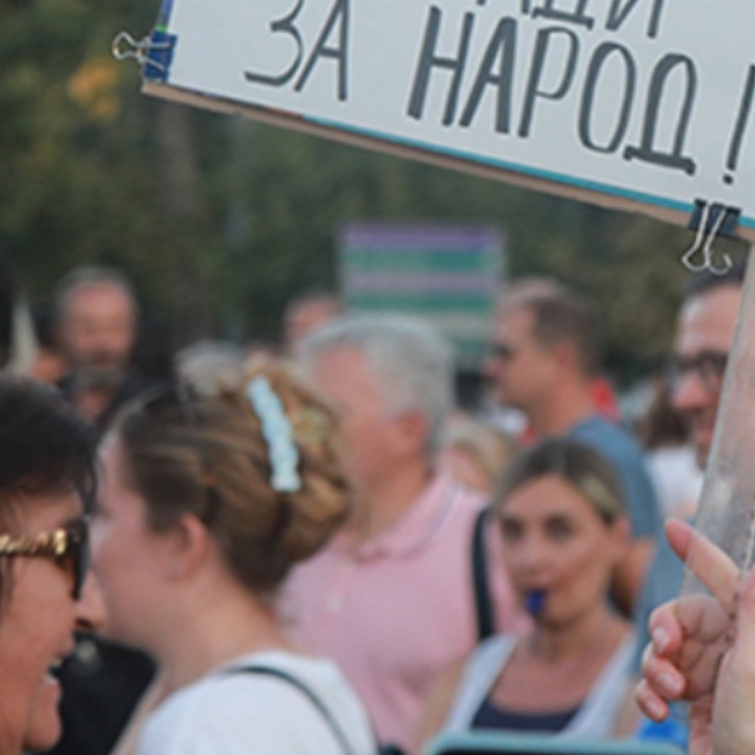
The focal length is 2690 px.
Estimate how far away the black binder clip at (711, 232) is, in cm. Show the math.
Opposite edges: (718, 202), (705, 275)
Real span ≈ 7.9 cm
Span in the image = √((718 − 705)² + (275 − 202)²) = 74 px
Depth = focal length × real span ÷ span in the image = 2690 × 7.9 ÷ 74 = 287.2 cm
